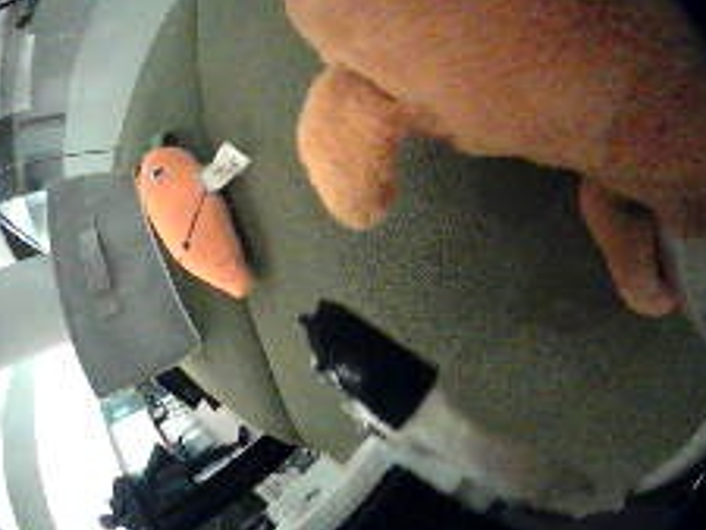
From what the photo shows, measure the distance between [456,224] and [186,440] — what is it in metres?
6.021

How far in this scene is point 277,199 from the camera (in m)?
0.148

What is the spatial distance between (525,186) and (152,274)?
397 millimetres

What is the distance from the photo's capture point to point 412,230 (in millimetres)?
109

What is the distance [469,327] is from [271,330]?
0.159m

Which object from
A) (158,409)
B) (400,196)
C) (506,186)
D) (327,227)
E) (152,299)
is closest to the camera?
(506,186)

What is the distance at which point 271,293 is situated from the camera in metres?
0.180

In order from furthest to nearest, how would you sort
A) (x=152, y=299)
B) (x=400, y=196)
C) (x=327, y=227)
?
(x=152, y=299), (x=327, y=227), (x=400, y=196)

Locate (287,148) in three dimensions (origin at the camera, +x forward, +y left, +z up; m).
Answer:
(0.132, 0.040, 0.072)

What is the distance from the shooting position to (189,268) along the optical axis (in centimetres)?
14.8

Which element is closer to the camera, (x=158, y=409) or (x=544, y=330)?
(x=544, y=330)

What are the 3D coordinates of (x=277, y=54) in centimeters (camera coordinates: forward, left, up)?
(11.4, 4.6, 13.7)

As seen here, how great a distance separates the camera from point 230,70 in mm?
138

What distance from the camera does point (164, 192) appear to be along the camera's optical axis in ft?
0.454

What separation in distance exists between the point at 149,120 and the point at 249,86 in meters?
0.306

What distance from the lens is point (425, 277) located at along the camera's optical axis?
112 mm

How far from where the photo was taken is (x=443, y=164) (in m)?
0.092

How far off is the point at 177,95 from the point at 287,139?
21.5 centimetres

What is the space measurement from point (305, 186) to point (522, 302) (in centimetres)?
12.7

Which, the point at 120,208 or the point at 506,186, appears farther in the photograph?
the point at 120,208

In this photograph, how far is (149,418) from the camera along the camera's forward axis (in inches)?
141.74

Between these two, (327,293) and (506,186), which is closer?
(506,186)

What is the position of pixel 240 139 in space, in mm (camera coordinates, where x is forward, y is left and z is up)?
(152, 84, 95)
